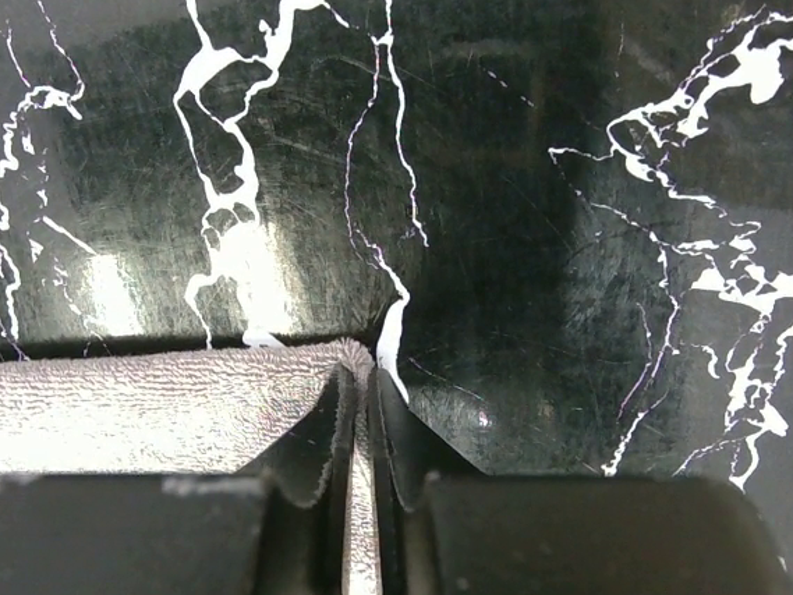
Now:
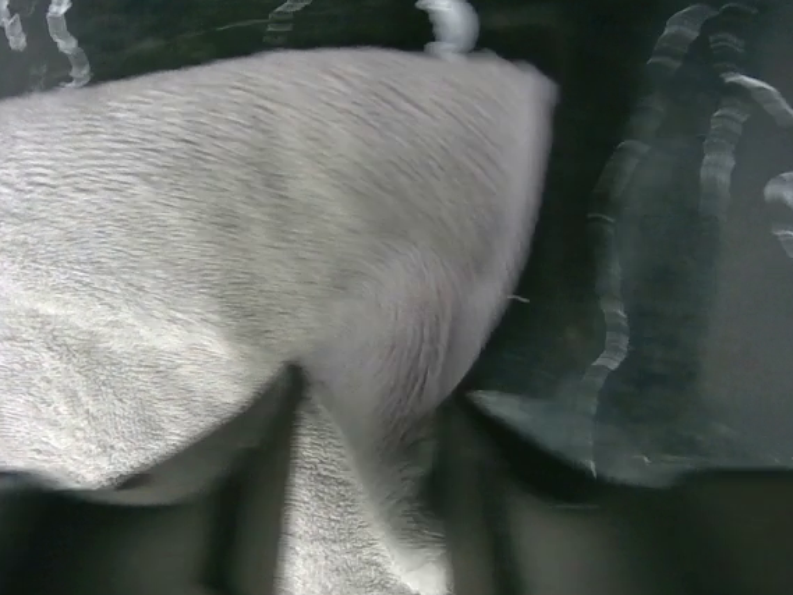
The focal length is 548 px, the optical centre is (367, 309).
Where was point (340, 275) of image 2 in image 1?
out of view
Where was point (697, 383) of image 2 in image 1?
out of view
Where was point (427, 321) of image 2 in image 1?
out of view
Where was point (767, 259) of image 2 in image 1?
out of view
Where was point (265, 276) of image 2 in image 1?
out of view
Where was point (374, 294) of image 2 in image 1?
out of view
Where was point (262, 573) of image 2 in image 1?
on the gripper
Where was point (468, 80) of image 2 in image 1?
out of view
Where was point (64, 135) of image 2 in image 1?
out of view
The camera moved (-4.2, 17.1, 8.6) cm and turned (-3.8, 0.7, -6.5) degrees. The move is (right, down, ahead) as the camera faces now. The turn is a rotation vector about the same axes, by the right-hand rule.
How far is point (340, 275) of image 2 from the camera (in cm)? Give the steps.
Match in image 1: out of view, so can't triangulate
Depth ≈ 13.1 cm
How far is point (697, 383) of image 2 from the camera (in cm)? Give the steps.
Match in image 1: out of view, so can't triangulate
Depth ≈ 13.8 cm
